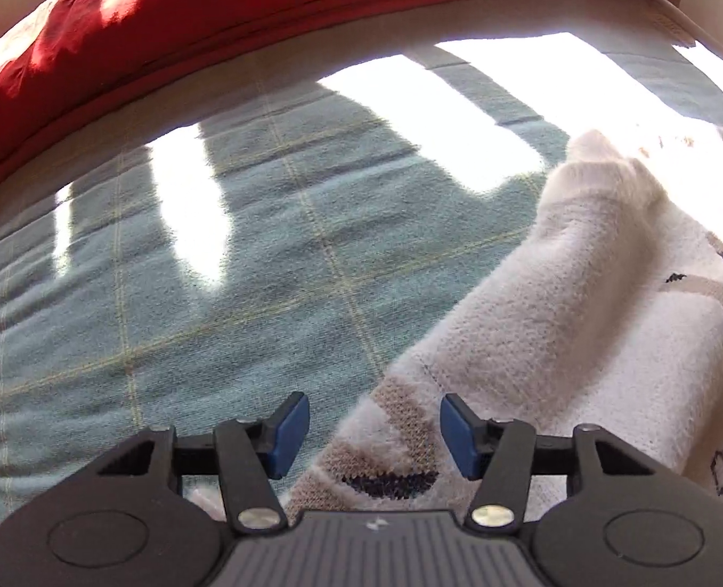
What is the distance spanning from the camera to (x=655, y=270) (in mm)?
216

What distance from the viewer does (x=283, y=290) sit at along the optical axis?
0.828 ft

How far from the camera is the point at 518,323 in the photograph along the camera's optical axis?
0.20 metres

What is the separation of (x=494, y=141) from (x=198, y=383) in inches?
11.11

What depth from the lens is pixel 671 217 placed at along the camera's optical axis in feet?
0.76

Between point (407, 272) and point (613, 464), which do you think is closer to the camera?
point (613, 464)

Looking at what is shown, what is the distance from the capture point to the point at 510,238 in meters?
0.25

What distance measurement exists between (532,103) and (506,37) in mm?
134

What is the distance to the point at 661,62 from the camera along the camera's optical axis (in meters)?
0.35

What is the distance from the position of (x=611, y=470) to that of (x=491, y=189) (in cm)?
23.3

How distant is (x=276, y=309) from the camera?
247 millimetres

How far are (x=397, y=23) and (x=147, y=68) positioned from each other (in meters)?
0.30

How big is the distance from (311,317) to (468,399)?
0.348 feet

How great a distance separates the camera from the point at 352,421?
0.19 metres

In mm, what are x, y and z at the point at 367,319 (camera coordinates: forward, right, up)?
(237, 4, -15)

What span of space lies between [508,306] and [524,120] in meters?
0.20

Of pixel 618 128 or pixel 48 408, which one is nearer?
pixel 48 408

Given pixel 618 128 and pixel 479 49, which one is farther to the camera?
pixel 479 49

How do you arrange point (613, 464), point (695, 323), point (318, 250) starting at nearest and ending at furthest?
point (613, 464) → point (695, 323) → point (318, 250)

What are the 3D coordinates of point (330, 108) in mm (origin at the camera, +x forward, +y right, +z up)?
(329, -29, 166)

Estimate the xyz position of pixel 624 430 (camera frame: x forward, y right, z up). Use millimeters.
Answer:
(144, 119, -62)

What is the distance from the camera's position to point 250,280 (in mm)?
256

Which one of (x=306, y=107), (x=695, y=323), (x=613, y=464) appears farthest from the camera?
(x=306, y=107)
